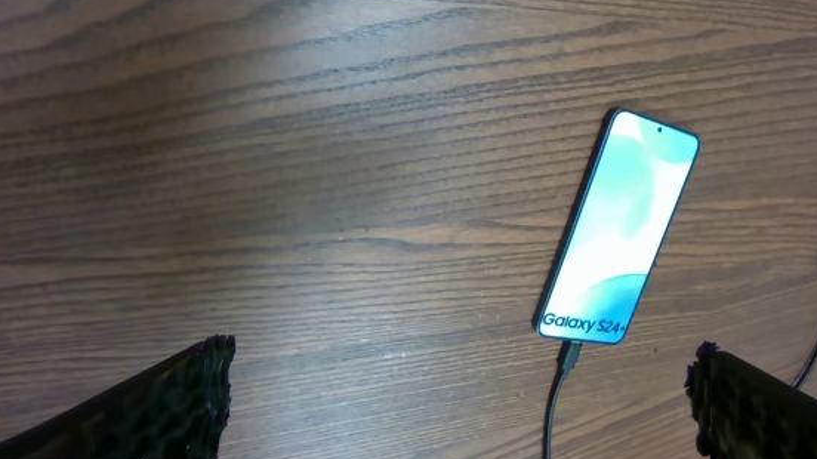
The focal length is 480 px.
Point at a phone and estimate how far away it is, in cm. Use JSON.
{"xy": [644, 150], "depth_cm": 30.7}
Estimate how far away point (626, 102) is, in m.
0.303
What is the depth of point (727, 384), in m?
0.089
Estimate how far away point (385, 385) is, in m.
0.301
